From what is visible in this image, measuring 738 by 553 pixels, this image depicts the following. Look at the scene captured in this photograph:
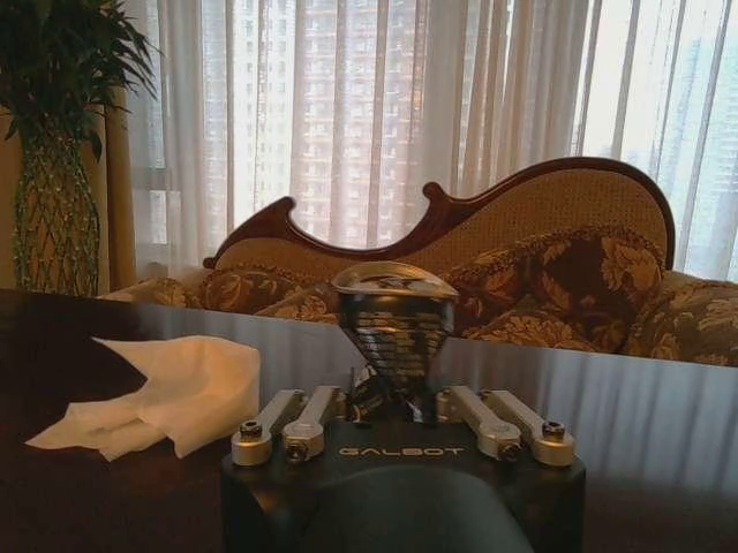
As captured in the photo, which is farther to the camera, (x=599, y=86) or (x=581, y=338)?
(x=599, y=86)

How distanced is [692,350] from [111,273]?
2.609m

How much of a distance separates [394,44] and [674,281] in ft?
5.188

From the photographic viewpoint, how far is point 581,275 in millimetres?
1275

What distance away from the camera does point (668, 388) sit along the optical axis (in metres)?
0.344

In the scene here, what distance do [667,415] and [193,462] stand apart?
30.3 cm

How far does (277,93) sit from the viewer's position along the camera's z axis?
2.247 metres

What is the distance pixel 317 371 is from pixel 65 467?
17.0 cm

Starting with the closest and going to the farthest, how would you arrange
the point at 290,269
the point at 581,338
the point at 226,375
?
1. the point at 226,375
2. the point at 581,338
3. the point at 290,269

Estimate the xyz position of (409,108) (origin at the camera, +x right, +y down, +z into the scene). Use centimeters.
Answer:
(21.3, -81.5, 214.5)

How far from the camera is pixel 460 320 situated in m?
1.316

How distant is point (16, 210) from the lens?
1.705 metres

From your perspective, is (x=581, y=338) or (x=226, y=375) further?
(x=581, y=338)

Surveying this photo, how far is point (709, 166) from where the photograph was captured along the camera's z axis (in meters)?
1.954

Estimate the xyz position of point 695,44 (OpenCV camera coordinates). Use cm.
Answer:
(140.0, -99.7, 189.5)

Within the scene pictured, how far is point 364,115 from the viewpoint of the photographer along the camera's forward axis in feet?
7.183

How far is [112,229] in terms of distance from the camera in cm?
244.3
